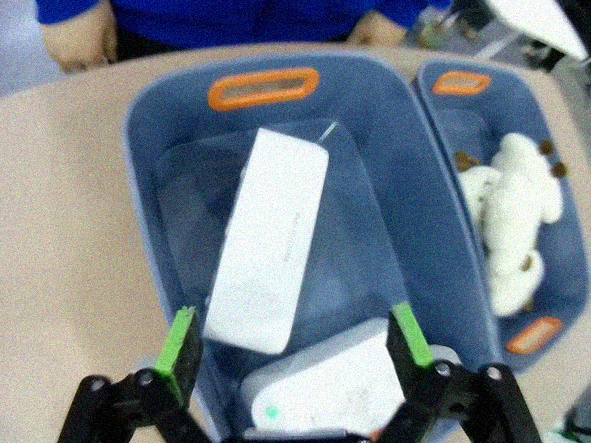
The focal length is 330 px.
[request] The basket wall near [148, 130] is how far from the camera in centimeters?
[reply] 19.8 cm
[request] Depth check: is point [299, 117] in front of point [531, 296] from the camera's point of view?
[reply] yes
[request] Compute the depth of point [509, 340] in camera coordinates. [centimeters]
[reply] 27.2 cm
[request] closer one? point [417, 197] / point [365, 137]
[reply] point [417, 197]
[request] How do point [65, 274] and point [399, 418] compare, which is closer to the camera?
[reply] point [399, 418]
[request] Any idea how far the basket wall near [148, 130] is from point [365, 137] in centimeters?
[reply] 18.1 cm
